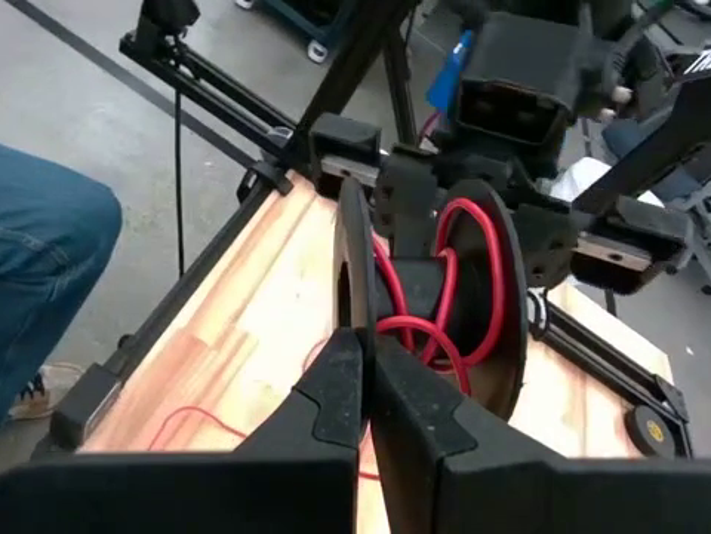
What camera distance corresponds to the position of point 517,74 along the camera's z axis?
20.2 centimetres

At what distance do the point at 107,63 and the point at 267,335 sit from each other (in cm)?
164.0

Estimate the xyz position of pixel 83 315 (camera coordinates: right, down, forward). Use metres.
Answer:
(-0.686, 0.121, 1.154)

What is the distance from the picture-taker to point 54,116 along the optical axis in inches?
56.28

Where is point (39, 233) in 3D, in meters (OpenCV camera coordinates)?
(-0.395, -0.042, 0.567)

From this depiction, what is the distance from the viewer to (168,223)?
1.44 meters

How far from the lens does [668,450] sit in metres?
0.73

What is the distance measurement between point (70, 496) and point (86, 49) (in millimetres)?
2039

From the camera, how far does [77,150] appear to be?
1.41m

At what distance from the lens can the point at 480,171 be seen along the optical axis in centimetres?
22.8

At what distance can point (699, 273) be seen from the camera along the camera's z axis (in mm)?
3489

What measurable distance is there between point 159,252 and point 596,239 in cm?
132.4

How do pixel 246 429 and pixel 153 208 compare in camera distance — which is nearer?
pixel 246 429

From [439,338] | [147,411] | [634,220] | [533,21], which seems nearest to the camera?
[439,338]

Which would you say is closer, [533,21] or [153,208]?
[533,21]

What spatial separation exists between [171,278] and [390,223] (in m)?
1.24

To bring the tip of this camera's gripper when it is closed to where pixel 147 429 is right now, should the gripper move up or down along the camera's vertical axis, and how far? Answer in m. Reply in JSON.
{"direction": "down", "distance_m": 0.115}

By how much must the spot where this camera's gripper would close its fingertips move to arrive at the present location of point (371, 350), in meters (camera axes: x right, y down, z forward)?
(0.001, -0.003, -0.017)

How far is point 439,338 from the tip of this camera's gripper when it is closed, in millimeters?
24

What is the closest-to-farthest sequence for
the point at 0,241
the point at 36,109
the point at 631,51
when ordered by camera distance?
the point at 631,51, the point at 0,241, the point at 36,109

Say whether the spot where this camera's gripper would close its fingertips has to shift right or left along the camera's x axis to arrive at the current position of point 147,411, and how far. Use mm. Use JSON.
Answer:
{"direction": "left", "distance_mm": 179}

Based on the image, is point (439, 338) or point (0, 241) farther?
point (0, 241)

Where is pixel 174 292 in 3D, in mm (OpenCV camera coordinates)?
(-183, 26, 468)

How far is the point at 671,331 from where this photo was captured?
9.124ft

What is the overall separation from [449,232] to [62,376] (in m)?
1.08

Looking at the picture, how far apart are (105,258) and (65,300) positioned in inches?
3.30

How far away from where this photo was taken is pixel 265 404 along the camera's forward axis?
45.3 centimetres
